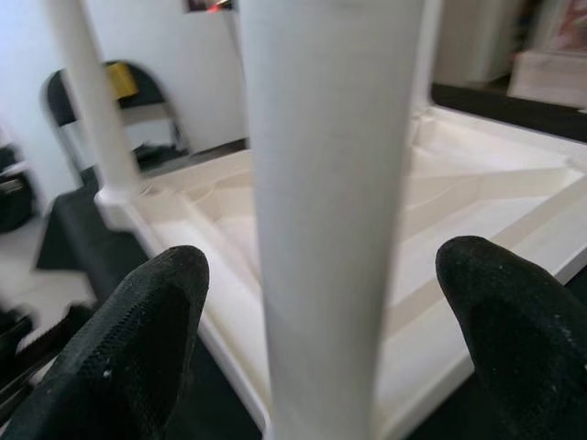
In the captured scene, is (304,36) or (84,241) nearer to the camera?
(304,36)

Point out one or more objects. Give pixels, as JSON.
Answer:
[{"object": "dark folding chair", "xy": [138, 102]}]

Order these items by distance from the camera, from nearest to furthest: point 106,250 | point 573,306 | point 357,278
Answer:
1. point 573,306
2. point 357,278
3. point 106,250

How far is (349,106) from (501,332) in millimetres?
53

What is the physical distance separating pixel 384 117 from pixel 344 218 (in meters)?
0.023

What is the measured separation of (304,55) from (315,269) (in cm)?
4.6

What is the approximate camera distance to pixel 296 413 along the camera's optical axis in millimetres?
111

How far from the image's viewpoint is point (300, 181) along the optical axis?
0.079 m

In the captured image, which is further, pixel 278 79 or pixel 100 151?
pixel 100 151

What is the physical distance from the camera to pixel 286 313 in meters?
0.094

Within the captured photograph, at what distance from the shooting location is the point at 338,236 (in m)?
0.084

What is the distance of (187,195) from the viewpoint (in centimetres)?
38.4

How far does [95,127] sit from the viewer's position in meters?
0.371

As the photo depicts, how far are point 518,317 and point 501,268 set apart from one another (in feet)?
0.038

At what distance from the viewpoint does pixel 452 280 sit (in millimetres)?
90

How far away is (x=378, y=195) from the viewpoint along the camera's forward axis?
3.37 inches

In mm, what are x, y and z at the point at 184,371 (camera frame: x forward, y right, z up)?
(77, -23, -32)

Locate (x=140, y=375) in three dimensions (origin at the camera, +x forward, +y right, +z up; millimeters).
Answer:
(63, -26, -27)
